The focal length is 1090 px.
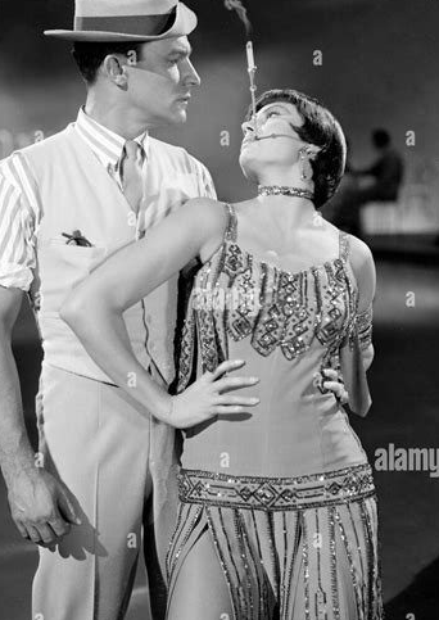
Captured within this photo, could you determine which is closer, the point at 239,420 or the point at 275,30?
the point at 239,420

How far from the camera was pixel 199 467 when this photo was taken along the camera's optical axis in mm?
2477

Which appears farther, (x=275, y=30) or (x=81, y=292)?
(x=275, y=30)

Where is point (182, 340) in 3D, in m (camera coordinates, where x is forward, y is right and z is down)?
(2.58, -0.09, 0.07)

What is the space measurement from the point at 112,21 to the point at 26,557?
1538 millimetres

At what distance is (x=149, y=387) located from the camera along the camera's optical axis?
2.52m

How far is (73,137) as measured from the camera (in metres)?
2.72

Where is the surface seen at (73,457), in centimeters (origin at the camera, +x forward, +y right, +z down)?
(268, -36, 36)

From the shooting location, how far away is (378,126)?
3.22 metres

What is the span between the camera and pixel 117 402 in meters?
2.66

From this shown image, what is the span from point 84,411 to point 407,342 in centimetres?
107

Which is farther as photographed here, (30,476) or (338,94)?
(338,94)

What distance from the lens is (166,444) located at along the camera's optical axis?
2.70m

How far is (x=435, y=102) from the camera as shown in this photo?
3.24 meters

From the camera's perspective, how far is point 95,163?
2684mm

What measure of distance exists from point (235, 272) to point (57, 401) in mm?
607

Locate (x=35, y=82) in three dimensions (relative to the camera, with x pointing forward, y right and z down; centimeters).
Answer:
(312, -53, -65)

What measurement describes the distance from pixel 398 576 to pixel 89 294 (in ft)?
4.71

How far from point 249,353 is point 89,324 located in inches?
14.6

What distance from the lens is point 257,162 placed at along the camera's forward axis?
2506mm

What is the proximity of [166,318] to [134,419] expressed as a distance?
26 cm
